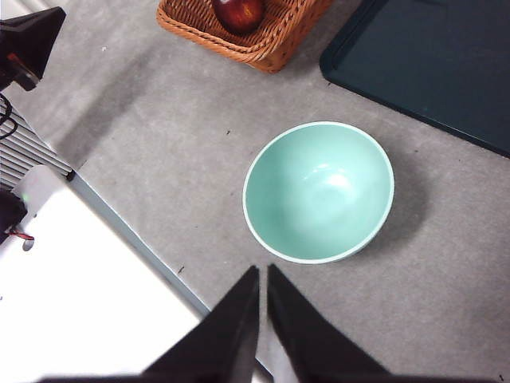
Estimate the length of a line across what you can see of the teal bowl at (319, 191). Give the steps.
Physical size ≈ 11.8 cm
Edge pixels: (243, 193), (394, 193)
Apparent size = 394 − 243 = 151 px
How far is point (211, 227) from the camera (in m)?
0.365
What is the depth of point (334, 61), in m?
0.386
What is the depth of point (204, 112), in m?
0.431
